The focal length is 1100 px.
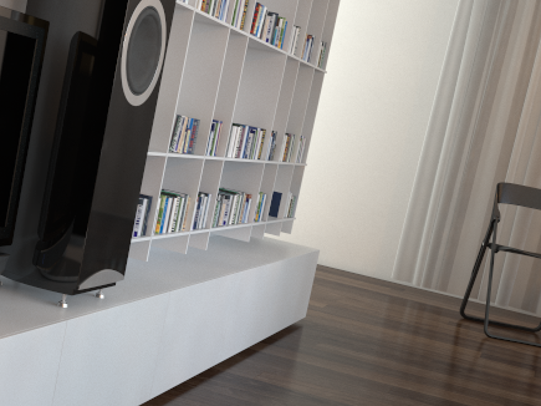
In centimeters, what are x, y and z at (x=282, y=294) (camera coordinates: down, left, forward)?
(36, -5, 429)

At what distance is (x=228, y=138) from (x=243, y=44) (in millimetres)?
302

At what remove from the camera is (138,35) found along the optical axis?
255 cm

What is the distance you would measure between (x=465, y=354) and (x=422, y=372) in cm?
68

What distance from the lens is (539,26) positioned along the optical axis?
638cm

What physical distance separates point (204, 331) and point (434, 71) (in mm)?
3914

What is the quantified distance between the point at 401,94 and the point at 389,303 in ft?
5.10

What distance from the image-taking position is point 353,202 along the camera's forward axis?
7007 mm

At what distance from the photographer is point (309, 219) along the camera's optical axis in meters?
7.08

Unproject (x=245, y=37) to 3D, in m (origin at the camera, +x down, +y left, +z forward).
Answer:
(-0.52, 0.08, 3.57)

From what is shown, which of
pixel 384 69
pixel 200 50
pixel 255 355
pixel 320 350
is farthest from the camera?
pixel 384 69

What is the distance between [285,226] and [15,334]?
8.93 feet

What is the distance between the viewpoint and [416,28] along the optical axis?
22.6 feet

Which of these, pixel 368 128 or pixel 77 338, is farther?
pixel 368 128

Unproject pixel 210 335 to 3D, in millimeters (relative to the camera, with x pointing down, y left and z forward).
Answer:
(414, 187, 3419)

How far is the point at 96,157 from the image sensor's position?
240cm

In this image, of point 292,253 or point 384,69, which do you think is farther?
point 384,69

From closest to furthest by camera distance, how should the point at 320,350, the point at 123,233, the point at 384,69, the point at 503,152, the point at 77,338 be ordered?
the point at 77,338
the point at 123,233
the point at 320,350
the point at 503,152
the point at 384,69

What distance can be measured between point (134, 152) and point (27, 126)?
315mm

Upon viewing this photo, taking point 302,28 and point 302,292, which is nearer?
point 302,28

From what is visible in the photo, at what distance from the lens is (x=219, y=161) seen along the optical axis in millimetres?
3601

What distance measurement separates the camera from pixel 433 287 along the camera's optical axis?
6534 millimetres

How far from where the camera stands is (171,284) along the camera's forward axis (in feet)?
10.0
